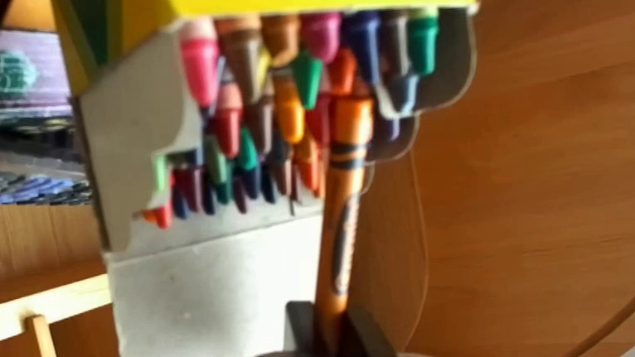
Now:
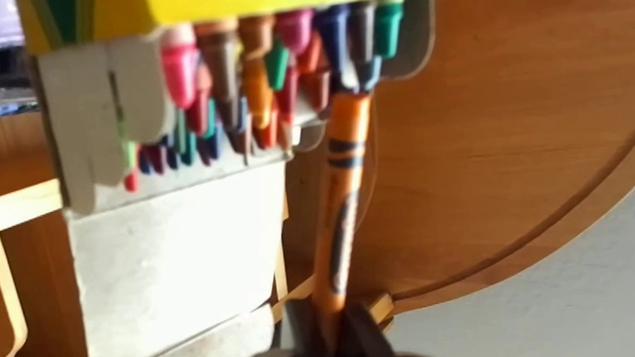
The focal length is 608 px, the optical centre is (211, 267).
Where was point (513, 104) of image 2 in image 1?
[564, 197]
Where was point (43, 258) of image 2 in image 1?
out of view
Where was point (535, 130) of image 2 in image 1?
[591, 221]
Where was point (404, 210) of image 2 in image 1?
[461, 311]
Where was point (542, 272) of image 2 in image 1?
out of view
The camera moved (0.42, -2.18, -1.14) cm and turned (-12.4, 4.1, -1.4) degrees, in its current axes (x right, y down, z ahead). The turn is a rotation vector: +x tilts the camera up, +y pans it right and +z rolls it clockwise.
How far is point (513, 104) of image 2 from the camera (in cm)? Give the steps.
In image 1: (564, 197)
Lens distortion: small
Without the rotation = (564, 197) rotated by (12.4, -4.1, 1.4) degrees = (526, 72)
Shift in y = 72 - 104 = -32 px
Pixels from centre = 72 - 267 = -195 px
Depth = (focal length * move down - pixels from centre * move ahead) / shift = (608 * (-2.18) - (-195) * (-1.14)) / (-32) = (-1325.44 - 222.3) / (-32) = -1547.74 / (-32) = 48.4 cm
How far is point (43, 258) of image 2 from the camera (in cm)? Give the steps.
In image 1: out of view, so can't triangulate
Depth by eye: about 39.3 cm
